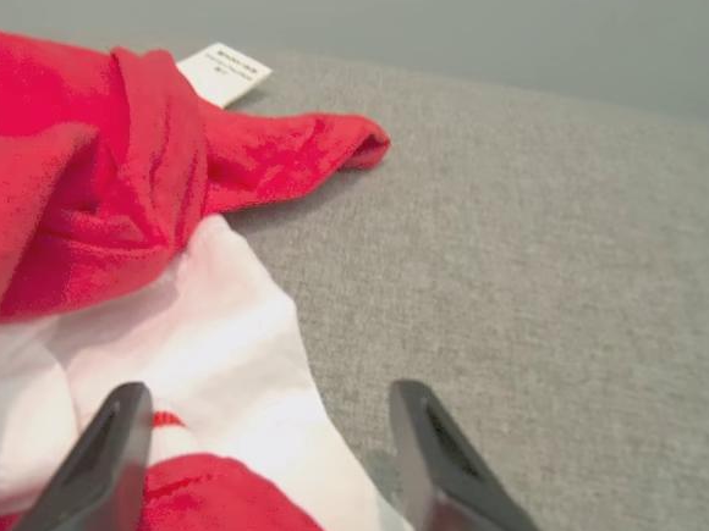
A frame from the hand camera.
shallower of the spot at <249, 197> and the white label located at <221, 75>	spot at <249, 197>
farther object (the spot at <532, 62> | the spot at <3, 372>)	spot at <532, 62>
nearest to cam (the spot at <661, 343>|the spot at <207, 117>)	spot at <661, 343>
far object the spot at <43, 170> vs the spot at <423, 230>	spot at <423, 230>
